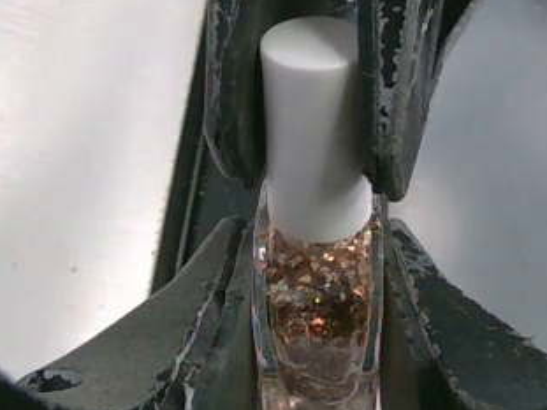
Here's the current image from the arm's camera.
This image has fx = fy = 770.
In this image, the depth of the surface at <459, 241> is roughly 535 millimetres.
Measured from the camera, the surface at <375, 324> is 122 millimetres away.
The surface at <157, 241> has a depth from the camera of 429 millimetres.
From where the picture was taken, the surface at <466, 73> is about 590 millimetres away.
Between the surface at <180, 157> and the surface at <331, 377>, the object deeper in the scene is the surface at <180, 157>.
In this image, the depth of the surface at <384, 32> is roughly 96 millimetres.
